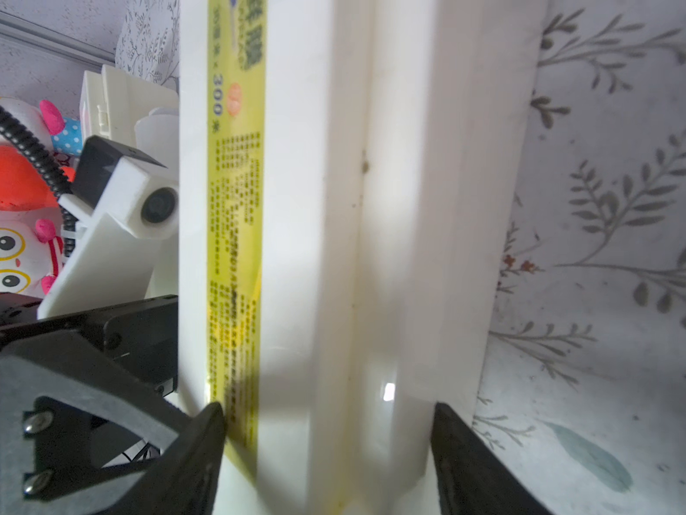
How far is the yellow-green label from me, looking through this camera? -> Roughly 3.2 in.
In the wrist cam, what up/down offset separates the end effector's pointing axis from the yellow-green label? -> Up 4.1 in.
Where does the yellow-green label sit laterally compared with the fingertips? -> Left 1.1 in.
